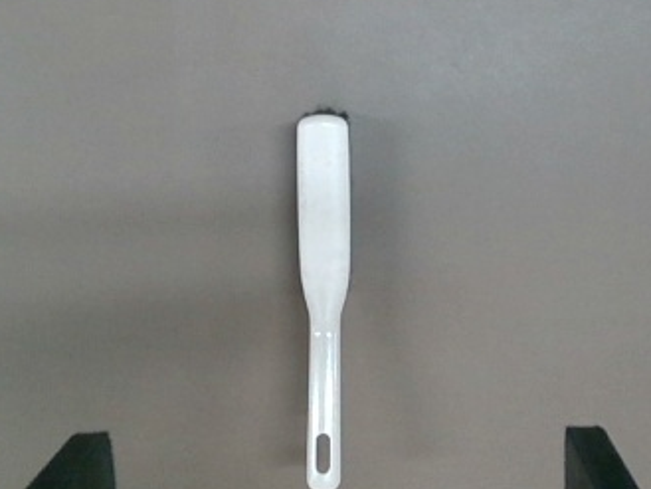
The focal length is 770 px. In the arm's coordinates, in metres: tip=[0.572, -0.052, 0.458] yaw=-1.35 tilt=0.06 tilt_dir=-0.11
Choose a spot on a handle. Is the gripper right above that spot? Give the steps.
Handle: pixel (327, 349)
Spot straight below the gripper: (361, 204)
Error right in the picture ≈ -0.025 m
Error up in the picture ≈ -0.104 m
Picture right, in the arm's axes = (cos(yaw), sin(yaw)) = (cos(-1.35), sin(-1.35)) = (0.219, -0.976)
Picture up, in the arm's axes = (-sin(yaw), cos(yaw)) = (0.976, 0.219)
Move = error right · picture right + error up · picture up = -0.025 · (0.219, -0.976) + (-0.104) · (0.976, 0.219) = (-0.107, 0.002) m
New position = tip + move = (0.572, -0.052) + (-0.107, 0.002) = (0.465, -0.050) m
Length of the move = √((-0.107)² + 0.002²) = 0.107 m
Lined up (within 0.02 m)? 0.107 ≥ 0.02, so no
